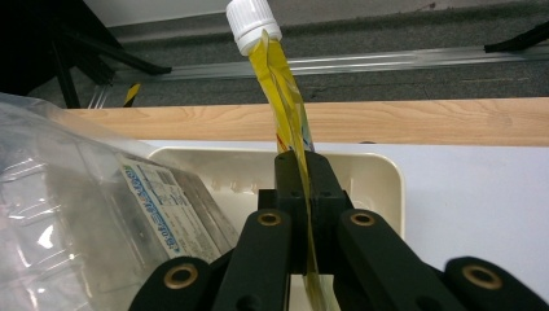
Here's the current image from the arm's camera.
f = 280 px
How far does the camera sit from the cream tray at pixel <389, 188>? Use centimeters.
22.4 cm
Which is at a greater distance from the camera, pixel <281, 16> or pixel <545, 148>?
pixel <281, 16>
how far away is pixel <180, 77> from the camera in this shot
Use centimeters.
134.3 cm
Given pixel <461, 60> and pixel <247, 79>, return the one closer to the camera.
pixel <461, 60>
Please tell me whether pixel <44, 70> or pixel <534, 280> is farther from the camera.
pixel <44, 70>
